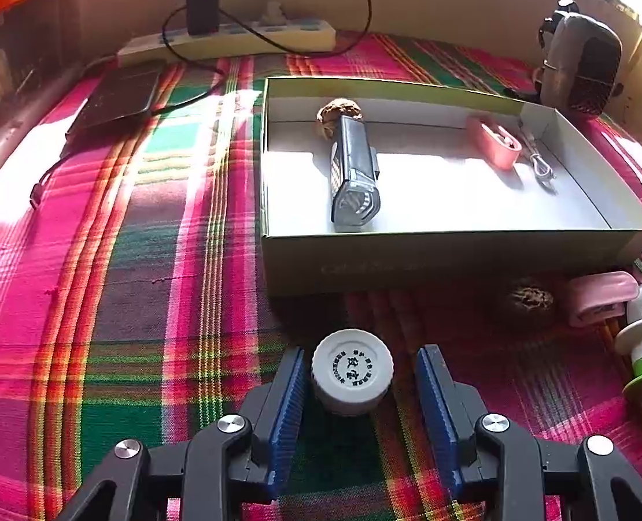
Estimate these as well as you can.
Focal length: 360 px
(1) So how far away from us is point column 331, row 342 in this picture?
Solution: The depth of point column 331, row 342 is 117 mm.
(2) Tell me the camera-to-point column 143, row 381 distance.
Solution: The z-distance from the camera to point column 143, row 381 is 121 mm.
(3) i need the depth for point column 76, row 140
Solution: Looking through the camera, point column 76, row 140 is about 219 mm away.
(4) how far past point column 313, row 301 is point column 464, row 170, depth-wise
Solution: In this image, point column 464, row 170 is behind point column 313, row 301 by roughly 69 mm.
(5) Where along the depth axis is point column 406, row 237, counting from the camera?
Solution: Point column 406, row 237 is at a depth of 127 mm.
